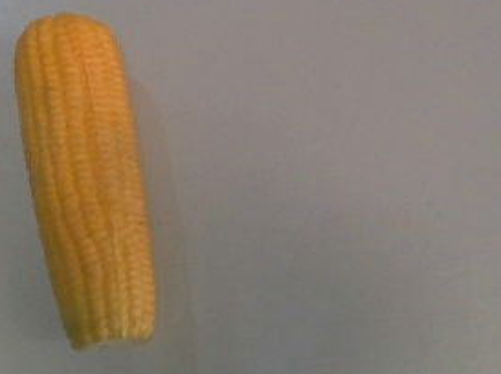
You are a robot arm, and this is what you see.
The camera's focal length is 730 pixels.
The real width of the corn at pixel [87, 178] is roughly 4.9 centimeters.
